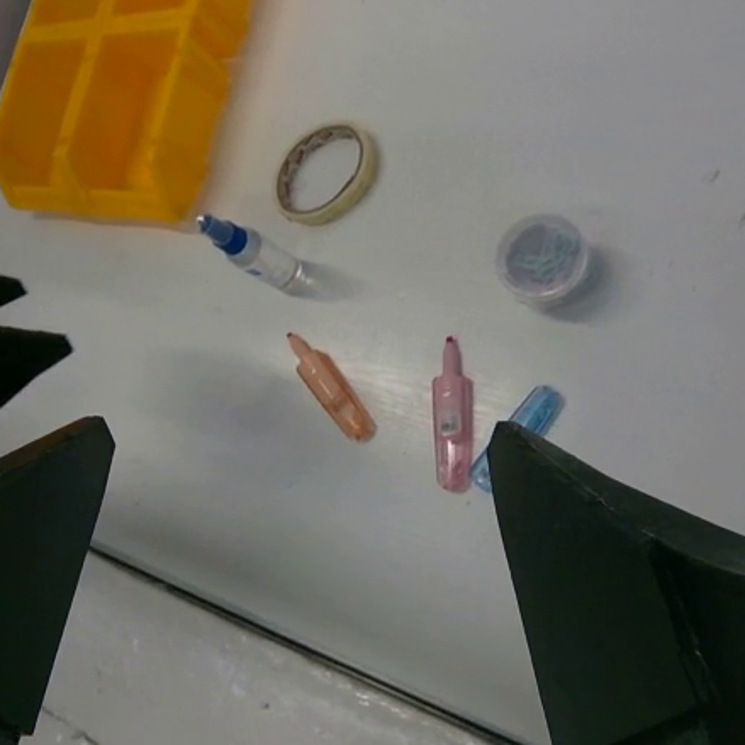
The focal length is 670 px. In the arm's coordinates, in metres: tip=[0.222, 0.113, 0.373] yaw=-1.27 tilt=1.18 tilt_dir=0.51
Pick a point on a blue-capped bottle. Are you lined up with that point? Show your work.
Blue-capped bottle: pixel (245, 246)
Spot straight below the gripper: (549, 497)
Gap right in the image ≈ -0.190 m
Gap up in the image ≈ 0.183 m
Image right, in the arm's axes = (cos(yaw), sin(yaw)) = (cos(-1.27), sin(-1.27)) = (0.296, -0.955)
Image up, in the arm's axes = (-sin(yaw), cos(yaw)) = (0.955, 0.296)
Move = gap right * image right + gap up * image up = -0.190 * (0.296, -0.955) + 0.183 * (0.955, 0.296) = (0.119, 0.236) m
Target = tip + move = (0.222, 0.113) + (0.119, 0.236) = (0.341, 0.349) m
Length of the move = sqrt(0.119^2 + 0.236^2) = 0.264 m
Lined up (within 0.02 m)? 0.264 >= 0.02, so no
